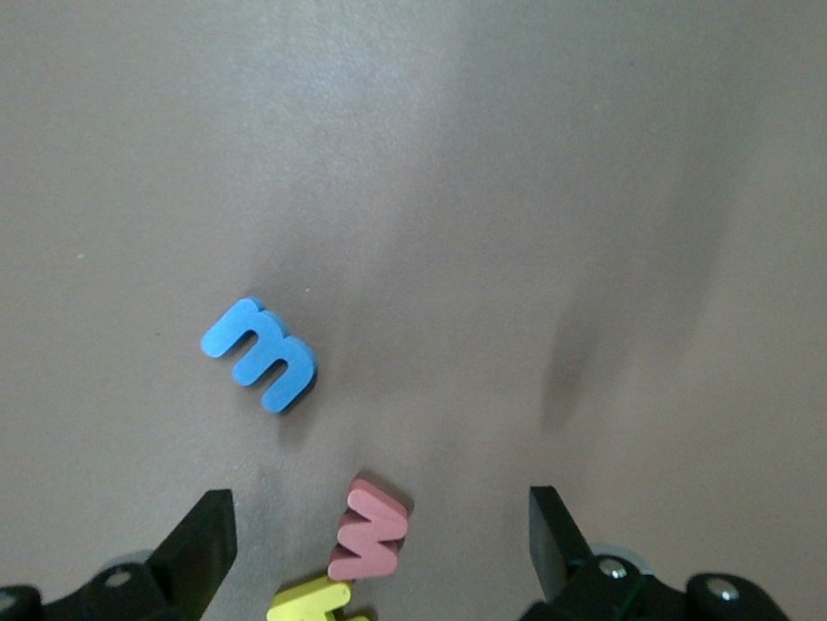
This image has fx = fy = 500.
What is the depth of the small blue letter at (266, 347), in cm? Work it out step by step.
Actual size ~ 2.5 cm
Endpoints: (236, 381), (286, 327)
Size in pixels = sqrt((286 - 236)**2 + (381 - 327)**2) = 74 px
Distance from the camera = focal length * actual size / size in pixels = 500 * 2.5 / 74 = 16.9 cm
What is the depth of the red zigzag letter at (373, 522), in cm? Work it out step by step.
Actual size ~ 3.4 cm
Endpoints: (358, 578), (383, 491)
Size in pixels = sqrt((383 - 358)**2 + (578 - 491)**2) = 91 px
Distance from the camera = focal length * actual size / size in pixels = 500 * 3.4 / 91 = 18.7 cm
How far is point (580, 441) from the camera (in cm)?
18.6
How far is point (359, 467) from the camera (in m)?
0.18
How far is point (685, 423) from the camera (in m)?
0.19
